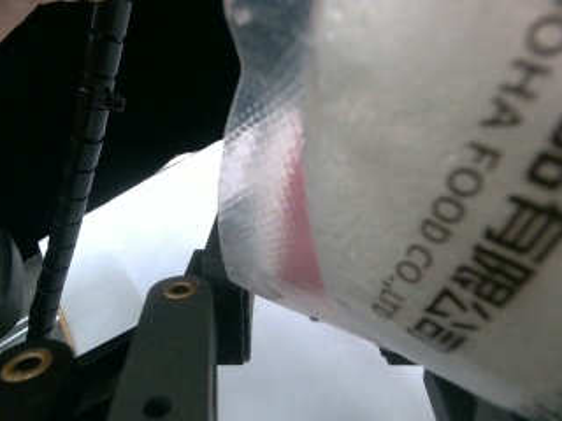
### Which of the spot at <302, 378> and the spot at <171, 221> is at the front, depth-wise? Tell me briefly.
Looks like the spot at <302, 378>.

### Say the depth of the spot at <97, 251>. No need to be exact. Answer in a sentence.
It's about 29 centimetres away.

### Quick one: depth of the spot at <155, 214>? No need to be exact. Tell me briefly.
Roughly 31 centimetres.

